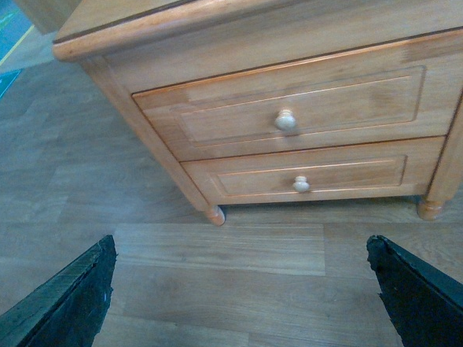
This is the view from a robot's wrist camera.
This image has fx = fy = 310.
Compute the distance between the fingertips and the drawer at [290, 110]. No need to be exact. 32 cm
